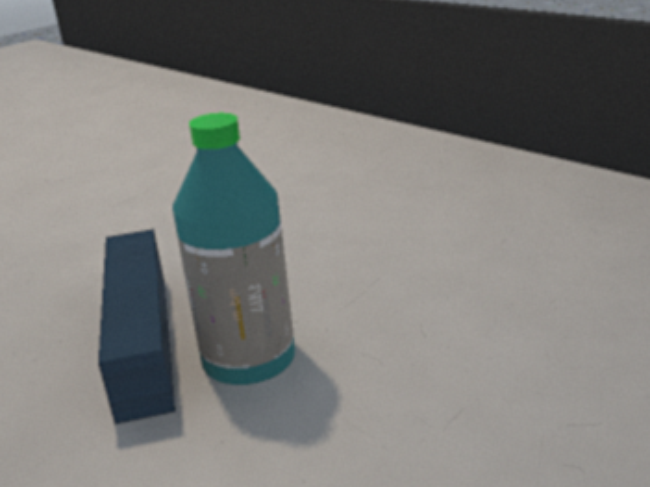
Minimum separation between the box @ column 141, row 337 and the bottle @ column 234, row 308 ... 2.0 centimeters
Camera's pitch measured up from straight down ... 62 degrees
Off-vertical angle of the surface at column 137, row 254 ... 90 degrees
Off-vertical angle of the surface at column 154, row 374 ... 0 degrees
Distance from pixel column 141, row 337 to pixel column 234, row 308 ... 6.2 centimeters
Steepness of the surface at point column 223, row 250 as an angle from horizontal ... 90 degrees
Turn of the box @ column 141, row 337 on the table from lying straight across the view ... 77 degrees
